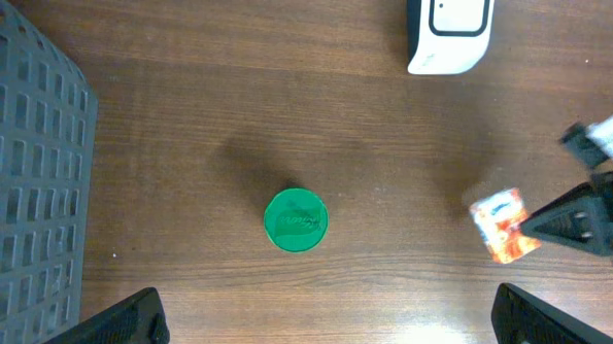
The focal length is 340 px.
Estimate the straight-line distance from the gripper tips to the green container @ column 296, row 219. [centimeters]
Approximately 24.7 centimeters.

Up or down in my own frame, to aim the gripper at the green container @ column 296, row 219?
Down.

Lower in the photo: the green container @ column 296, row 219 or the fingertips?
The fingertips.

